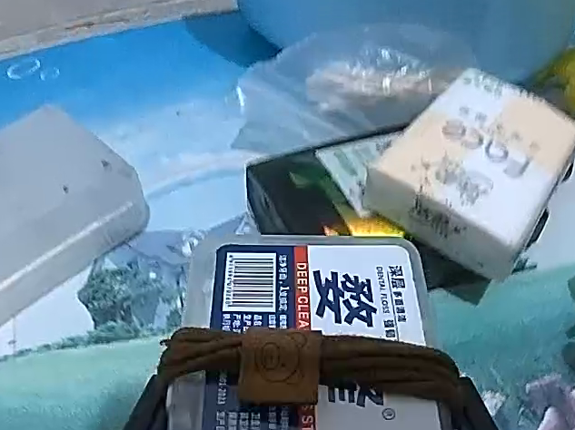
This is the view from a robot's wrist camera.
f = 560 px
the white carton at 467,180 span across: 1.8 inches.
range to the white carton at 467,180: 5.9 inches.
